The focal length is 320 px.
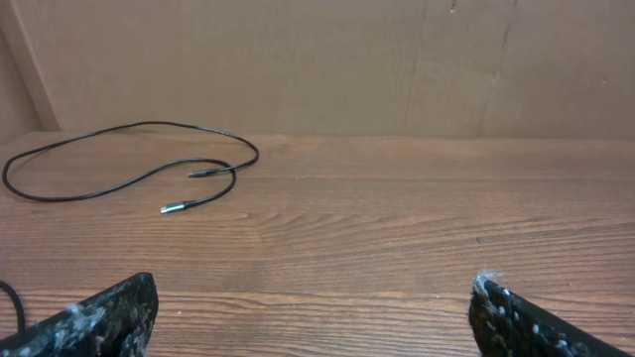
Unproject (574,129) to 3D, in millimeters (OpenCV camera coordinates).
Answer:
(496, -97, 616)

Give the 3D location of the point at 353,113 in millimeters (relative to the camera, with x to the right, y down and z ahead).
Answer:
(66, -123, 606)

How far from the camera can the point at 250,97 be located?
23.35 inches

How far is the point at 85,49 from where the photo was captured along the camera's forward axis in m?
0.555

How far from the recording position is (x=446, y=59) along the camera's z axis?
1.829 ft

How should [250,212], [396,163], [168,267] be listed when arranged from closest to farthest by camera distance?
[168,267], [250,212], [396,163]

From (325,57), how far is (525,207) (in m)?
0.385

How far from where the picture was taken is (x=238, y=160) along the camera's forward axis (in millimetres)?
527

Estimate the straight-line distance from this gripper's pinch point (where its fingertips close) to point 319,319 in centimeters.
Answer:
20.0

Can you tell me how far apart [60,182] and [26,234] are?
11.9cm

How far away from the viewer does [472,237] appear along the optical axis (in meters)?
0.369

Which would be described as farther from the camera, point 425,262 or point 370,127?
point 370,127

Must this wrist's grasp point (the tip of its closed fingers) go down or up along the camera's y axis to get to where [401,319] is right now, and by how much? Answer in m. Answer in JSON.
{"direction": "down", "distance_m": 0.087}

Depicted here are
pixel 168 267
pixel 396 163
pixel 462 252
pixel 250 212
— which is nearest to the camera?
pixel 168 267

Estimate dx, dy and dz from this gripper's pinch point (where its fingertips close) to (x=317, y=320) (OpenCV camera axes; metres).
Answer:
(0.000, 0.087, 0.179)

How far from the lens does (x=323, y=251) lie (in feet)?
1.141

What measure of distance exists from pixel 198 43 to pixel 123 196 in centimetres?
28.8

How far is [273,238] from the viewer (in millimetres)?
364

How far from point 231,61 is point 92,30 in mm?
236

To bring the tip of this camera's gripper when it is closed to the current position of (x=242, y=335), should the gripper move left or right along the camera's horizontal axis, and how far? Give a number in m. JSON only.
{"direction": "left", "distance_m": 0.061}

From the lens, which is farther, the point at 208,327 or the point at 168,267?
the point at 168,267

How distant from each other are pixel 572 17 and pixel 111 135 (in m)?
0.838

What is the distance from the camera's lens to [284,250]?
349 mm

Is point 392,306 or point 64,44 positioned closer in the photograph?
point 392,306

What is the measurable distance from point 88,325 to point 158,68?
60.1 centimetres

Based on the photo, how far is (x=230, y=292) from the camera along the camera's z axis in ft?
0.983

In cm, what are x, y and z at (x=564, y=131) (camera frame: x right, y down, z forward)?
(47.5, -9.3, 61.8)
